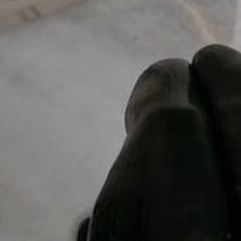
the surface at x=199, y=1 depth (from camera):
0.668 meters.
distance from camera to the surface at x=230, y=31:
0.662 meters.
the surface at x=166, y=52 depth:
0.665 meters.
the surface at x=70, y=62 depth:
0.673 meters.
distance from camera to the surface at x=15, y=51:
0.679 meters.
